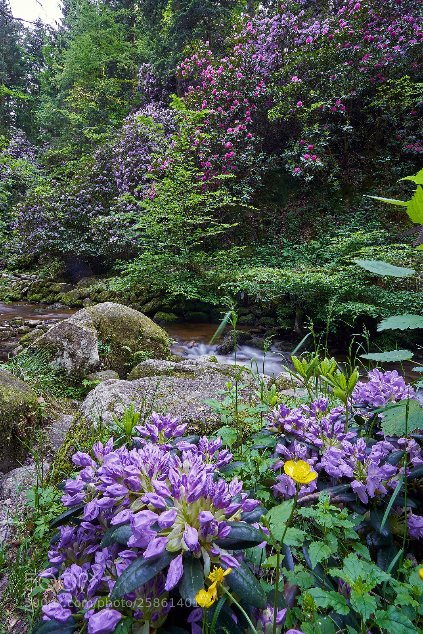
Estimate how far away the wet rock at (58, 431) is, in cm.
247.7
